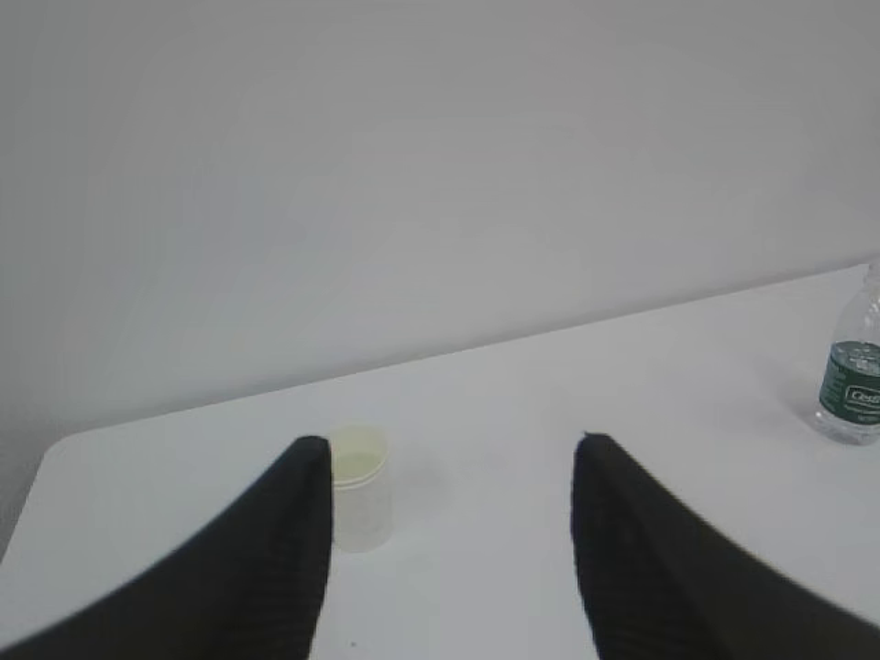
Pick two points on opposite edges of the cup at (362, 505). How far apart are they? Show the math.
True span ≈ 10.4 cm
Edge pixels: (357, 426), (365, 551)
Span in the image = √((365 − 357)² + (551 − 426)²) = 125 px
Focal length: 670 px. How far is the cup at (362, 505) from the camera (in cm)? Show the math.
Depth = focal length × true span ÷ span in the image = 670 × 10.4 ÷ 125 = 55.7 cm
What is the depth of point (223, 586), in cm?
7.4
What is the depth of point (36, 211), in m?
0.65
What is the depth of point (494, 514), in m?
0.60
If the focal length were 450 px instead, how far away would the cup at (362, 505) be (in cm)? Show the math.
Depth = focal length × true span ÷ span in the image = 450 × 10.4 ÷ 125 = 37.4 cm
